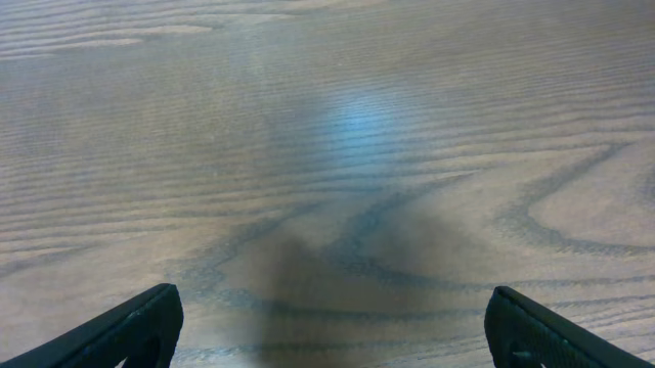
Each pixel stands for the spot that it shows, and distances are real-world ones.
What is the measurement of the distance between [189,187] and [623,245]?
10.80 inches

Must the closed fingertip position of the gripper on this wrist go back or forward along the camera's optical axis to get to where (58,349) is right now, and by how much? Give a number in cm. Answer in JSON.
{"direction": "back", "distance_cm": 3.6}

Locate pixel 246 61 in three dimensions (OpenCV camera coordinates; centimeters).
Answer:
(-6.9, -10.1, 27.1)

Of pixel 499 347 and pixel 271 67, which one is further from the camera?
pixel 271 67

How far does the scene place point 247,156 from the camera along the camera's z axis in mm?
233

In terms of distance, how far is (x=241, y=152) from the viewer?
9.22 inches

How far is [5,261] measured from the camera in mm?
207

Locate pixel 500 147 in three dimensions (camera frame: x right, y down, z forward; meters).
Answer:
(0.118, -0.026, 0.229)

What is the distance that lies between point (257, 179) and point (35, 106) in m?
0.195

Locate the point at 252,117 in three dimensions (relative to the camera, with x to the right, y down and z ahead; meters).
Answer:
(-0.058, -0.050, 0.247)

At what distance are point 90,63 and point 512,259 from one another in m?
0.352

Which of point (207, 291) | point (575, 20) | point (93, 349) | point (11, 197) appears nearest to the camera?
point (93, 349)

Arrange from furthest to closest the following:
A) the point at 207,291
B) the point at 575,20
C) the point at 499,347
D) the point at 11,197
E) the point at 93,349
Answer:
the point at 575,20 > the point at 11,197 > the point at 207,291 > the point at 499,347 > the point at 93,349

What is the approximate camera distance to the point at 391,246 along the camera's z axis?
0.202 meters

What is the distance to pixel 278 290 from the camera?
0.194 m

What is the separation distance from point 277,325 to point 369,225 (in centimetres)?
8.0

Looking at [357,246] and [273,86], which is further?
[273,86]

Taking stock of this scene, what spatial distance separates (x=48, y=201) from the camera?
22.3 centimetres

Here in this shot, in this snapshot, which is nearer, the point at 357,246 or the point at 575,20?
the point at 357,246

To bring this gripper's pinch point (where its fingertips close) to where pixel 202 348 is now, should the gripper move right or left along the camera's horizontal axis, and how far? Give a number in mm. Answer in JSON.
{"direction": "left", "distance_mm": 70}

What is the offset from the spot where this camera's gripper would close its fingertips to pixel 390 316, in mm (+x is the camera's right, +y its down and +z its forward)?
(35, 40, 90)

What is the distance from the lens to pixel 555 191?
21.3 centimetres

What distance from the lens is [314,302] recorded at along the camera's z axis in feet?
0.625

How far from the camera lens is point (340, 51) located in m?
0.272

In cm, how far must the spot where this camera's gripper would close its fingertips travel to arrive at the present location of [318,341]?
10.1

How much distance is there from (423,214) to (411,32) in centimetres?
16.3

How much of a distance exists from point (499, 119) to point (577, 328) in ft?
0.655
